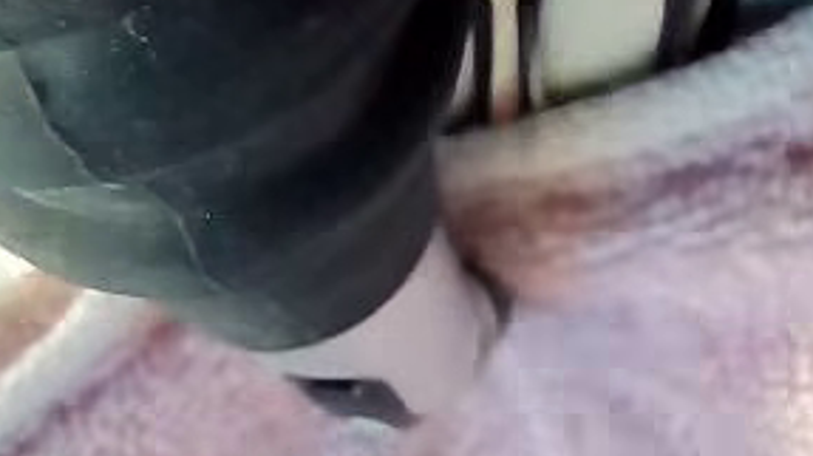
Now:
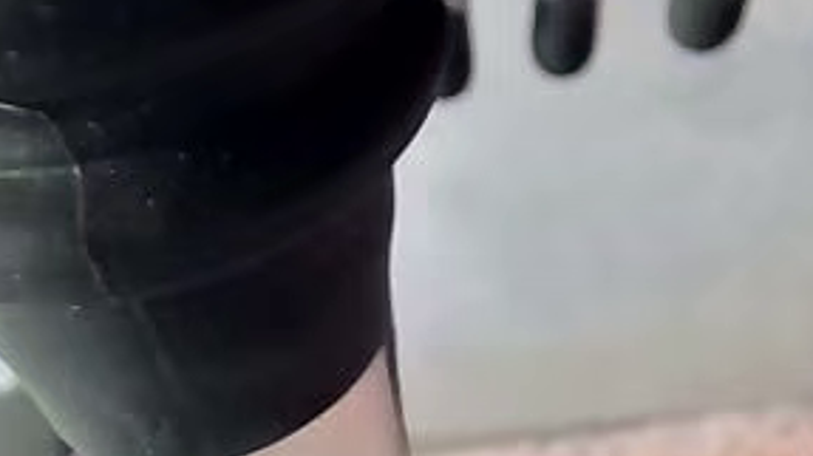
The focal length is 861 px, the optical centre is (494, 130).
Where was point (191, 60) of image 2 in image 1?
on the gripper
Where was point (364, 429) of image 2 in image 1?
on the gripper
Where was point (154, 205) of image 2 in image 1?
on the gripper
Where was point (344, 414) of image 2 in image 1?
on the gripper
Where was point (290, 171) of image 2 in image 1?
on the gripper
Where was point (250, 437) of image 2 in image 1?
on the gripper
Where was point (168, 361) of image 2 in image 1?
on the gripper
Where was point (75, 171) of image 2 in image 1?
on the gripper
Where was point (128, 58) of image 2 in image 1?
on the gripper
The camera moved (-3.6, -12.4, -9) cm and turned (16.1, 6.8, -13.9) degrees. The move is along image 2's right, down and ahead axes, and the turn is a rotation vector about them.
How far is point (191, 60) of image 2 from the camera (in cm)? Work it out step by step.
Match in image 1: it moves with the camera, so can't triangulate
Estimated depth ≈ 5.7 cm
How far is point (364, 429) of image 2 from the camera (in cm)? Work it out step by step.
Match in image 1: it moves with the camera, so can't triangulate
Estimated depth ≈ 9.0 cm
